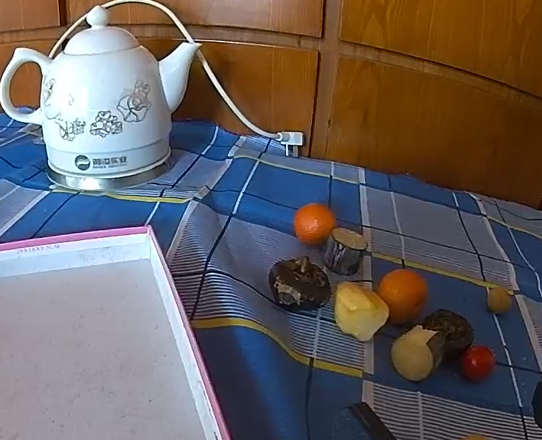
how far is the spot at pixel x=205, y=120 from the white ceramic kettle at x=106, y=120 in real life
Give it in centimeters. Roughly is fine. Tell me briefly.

23 cm

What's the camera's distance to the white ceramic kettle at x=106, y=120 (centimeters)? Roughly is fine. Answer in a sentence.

It's 42 cm away.

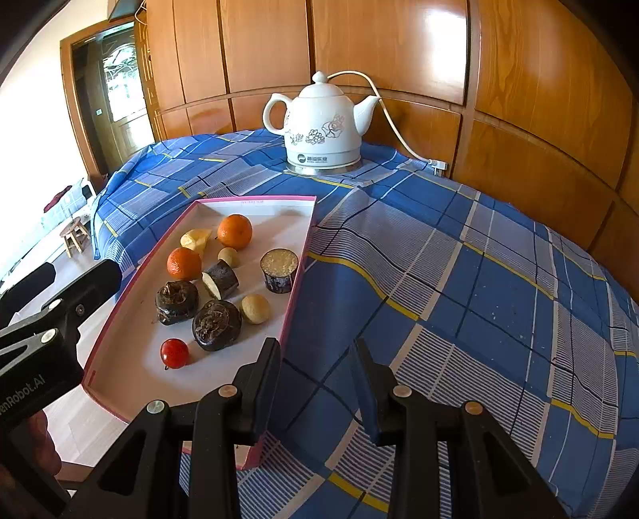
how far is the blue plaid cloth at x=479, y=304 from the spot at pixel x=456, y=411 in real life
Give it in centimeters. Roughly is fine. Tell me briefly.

21 cm

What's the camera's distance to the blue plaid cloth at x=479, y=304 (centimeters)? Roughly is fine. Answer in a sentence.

It's 22 cm away.

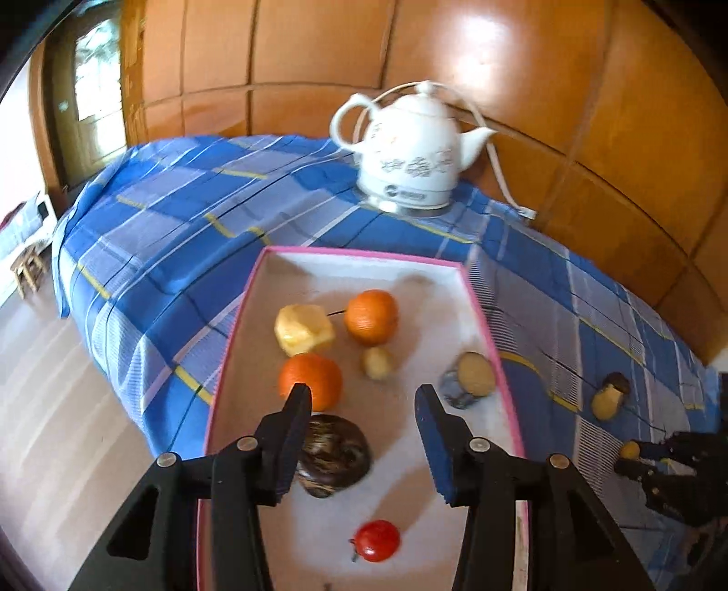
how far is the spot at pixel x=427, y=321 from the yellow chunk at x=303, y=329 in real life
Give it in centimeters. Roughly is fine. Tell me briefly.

11 cm

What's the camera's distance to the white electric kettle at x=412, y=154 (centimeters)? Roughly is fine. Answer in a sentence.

It's 31 cm away.

